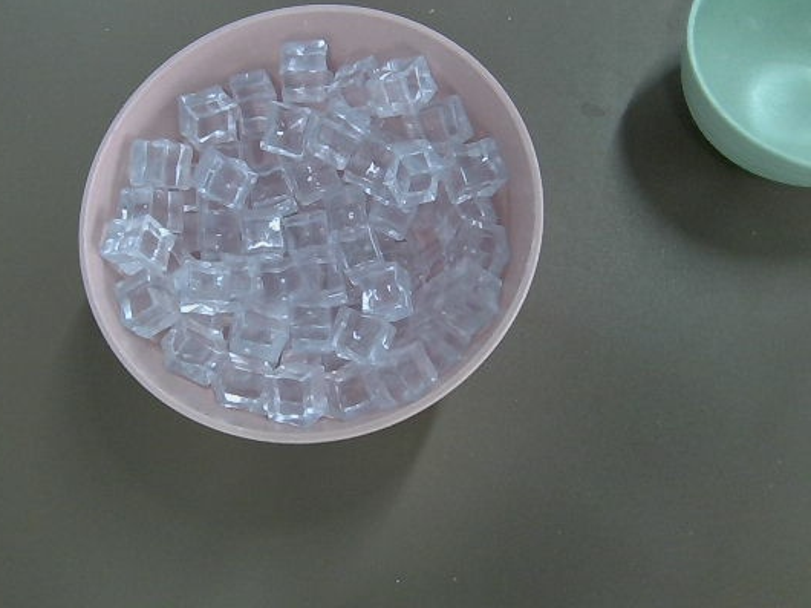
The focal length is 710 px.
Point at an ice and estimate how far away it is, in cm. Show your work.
Position in the image: (207, 111)
Edge pixels: (180, 123), (238, 109)
Size in the image = sqrt((238 - 180)^2 + (123 - 109)^2) = 60 px
True size: about 3.0 cm
Distance = focal length * true size / size in the image = 710 * 3.0 / 60 = 35.5 cm
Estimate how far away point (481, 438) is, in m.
0.355
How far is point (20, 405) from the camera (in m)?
0.395
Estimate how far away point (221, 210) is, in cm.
34.7
